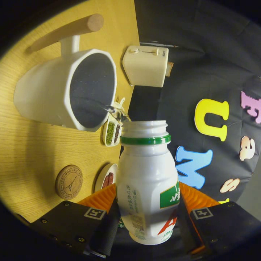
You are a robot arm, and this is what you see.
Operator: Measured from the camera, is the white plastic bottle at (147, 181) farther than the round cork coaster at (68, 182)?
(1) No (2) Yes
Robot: (1) No
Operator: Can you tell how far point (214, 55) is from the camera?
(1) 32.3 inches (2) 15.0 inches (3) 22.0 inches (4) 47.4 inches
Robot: (3) 22.0 inches
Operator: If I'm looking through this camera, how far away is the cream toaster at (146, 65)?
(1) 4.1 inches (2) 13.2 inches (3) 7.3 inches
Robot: (2) 13.2 inches
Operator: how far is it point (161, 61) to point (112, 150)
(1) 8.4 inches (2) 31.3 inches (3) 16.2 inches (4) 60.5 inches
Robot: (3) 16.2 inches
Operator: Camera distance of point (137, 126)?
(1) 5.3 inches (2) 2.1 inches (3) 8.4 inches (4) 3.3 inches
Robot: (4) 3.3 inches
